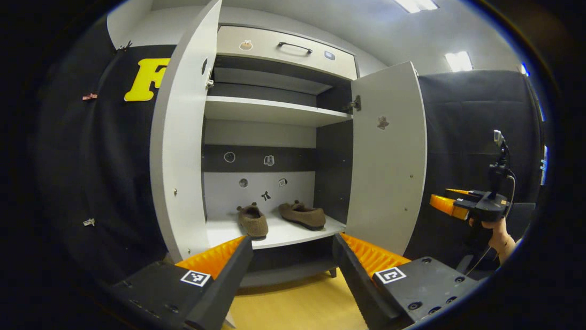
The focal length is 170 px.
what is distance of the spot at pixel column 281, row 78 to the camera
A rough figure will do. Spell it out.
Fifty-eight centimetres
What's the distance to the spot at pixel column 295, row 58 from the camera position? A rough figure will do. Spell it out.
Forty-five centimetres
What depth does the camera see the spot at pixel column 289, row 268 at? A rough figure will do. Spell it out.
Fifty-five centimetres
